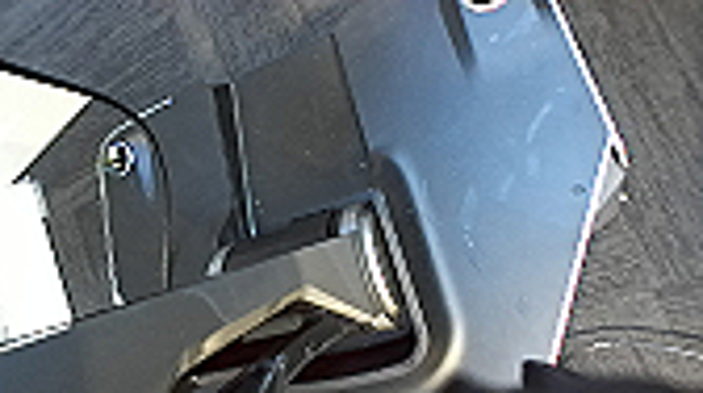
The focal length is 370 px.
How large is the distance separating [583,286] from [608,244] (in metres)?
0.076

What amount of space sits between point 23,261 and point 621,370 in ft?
3.941

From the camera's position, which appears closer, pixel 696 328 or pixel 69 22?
pixel 696 328

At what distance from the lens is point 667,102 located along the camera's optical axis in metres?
0.537

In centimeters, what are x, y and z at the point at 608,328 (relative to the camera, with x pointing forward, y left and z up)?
(56.5, -41.7, -20.0)

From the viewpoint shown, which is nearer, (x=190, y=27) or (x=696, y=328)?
(x=696, y=328)

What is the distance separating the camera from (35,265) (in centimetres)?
84.7

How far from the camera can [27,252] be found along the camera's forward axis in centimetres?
84.6

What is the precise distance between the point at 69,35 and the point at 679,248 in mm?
1362

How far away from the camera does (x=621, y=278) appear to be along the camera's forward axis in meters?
0.559

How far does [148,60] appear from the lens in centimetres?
85.7

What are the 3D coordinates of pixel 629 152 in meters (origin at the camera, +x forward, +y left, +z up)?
(0.552, -0.438, 0.072)

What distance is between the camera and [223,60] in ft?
2.616

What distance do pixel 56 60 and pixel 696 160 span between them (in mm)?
1367

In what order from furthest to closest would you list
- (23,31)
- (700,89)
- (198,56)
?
(23,31)
(198,56)
(700,89)

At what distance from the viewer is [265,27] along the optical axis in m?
0.764

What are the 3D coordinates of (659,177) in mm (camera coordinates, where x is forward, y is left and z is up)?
(540, -473, 33)

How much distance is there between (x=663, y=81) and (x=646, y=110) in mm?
47

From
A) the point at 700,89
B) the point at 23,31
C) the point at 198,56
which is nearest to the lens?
the point at 700,89

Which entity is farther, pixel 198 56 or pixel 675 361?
pixel 198 56

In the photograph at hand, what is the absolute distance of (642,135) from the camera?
54.7 cm

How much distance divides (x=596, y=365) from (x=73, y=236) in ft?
3.805

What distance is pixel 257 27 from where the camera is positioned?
771 millimetres
